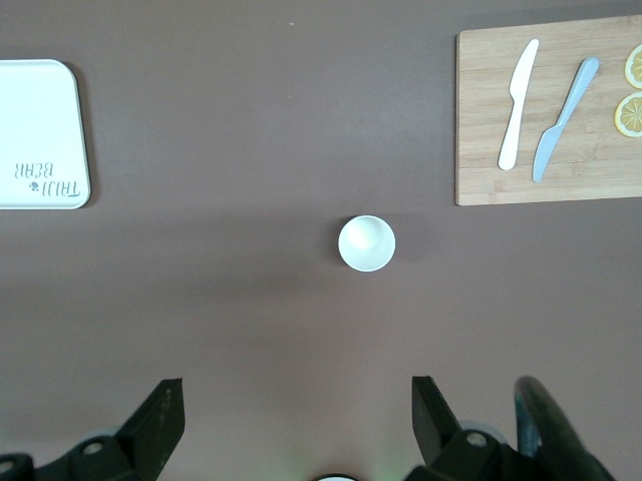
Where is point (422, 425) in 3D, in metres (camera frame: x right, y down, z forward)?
(0.035, 0.064, 0.135)

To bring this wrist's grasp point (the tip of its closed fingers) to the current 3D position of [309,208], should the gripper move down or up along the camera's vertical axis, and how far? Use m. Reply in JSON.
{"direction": "up", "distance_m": 0.111}

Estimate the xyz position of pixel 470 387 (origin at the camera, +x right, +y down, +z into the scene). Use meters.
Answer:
(0.247, 0.243, 0.646)

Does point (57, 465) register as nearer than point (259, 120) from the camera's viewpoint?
Yes

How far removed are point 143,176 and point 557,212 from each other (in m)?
0.634

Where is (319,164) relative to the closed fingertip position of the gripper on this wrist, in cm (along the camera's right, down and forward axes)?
(0.5, -17.6, 42.1)

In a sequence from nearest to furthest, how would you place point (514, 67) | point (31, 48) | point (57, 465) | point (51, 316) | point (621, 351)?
point (57, 465) < point (514, 67) < point (31, 48) < point (621, 351) < point (51, 316)

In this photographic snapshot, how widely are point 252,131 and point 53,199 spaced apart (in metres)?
0.340

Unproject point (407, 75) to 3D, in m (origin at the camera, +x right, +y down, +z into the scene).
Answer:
(0.120, -0.238, 0.551)

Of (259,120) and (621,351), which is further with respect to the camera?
(621,351)

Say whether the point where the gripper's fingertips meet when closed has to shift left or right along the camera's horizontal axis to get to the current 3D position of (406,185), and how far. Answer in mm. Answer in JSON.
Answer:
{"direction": "right", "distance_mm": 136}

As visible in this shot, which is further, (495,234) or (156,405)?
(495,234)

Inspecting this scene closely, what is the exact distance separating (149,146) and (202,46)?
0.168 metres

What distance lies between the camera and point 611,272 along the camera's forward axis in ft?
1.941

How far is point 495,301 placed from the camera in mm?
612

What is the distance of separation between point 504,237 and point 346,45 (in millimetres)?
368

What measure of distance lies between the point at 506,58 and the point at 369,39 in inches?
7.44

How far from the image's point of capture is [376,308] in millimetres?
627

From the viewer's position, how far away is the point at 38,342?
0.675 metres

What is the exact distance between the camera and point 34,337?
2.211 feet

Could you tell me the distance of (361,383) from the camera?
65.6 cm

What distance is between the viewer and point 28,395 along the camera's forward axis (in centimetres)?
69.9

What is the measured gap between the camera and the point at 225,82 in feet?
1.859

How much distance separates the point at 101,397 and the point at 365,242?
1.805 feet

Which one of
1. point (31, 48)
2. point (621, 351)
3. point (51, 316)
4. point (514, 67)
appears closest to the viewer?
point (514, 67)

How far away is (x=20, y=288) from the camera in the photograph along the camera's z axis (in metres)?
0.655

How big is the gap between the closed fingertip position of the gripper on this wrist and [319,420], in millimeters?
571
